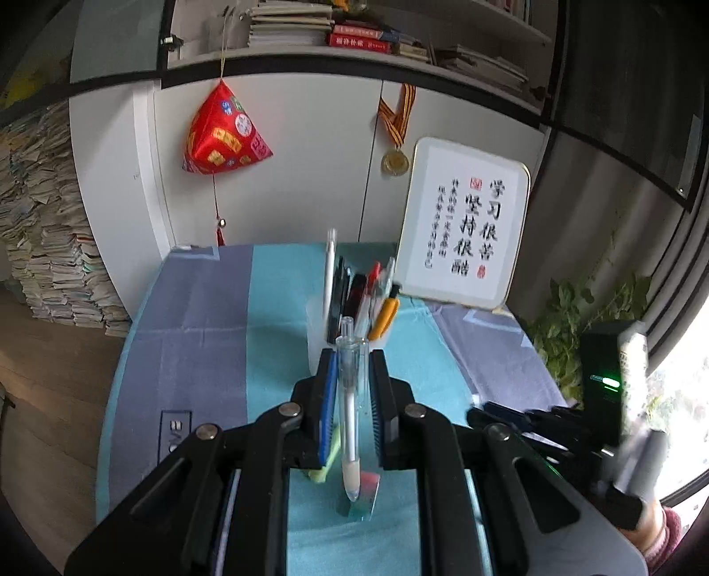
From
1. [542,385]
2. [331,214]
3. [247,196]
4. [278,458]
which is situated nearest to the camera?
[278,458]

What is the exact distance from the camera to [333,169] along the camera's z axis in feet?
1.92

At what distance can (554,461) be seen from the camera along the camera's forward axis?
10.6cm

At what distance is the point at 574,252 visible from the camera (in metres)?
0.60

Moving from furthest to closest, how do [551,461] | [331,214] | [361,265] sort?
1. [331,214]
2. [361,265]
3. [551,461]

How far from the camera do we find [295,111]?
0.48 meters

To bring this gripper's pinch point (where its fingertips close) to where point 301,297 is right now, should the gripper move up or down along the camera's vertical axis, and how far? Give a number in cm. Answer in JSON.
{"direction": "up", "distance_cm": 2.4}

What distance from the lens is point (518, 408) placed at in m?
0.27

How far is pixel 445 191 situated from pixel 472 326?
19.9cm

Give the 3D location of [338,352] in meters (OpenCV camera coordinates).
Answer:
(-0.008, 0.028, 0.121)

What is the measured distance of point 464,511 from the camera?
0.130 feet

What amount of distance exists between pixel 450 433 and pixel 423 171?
35.8 cm

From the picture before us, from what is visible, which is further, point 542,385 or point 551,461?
point 542,385

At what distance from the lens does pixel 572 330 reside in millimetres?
428

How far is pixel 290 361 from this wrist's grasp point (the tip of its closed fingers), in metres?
0.18

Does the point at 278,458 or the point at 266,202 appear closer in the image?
the point at 278,458

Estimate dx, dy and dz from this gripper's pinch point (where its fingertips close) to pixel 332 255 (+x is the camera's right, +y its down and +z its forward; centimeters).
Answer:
(-2.0, -6.4, 10.3)

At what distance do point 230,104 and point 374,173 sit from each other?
366 millimetres

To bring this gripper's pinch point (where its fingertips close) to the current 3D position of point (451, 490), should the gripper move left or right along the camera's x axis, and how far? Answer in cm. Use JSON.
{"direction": "right", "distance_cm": 2.2}

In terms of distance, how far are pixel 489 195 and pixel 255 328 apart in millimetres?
374

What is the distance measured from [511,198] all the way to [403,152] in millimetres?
322

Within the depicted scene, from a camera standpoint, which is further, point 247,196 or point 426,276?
point 247,196

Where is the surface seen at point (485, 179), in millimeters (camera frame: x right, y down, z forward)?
(191, -162, 344)

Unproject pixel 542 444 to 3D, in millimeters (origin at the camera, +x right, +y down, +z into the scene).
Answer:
(121, 101, 124)

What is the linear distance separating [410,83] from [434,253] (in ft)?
1.40

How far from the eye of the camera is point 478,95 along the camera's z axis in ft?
1.66

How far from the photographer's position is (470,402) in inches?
10.85
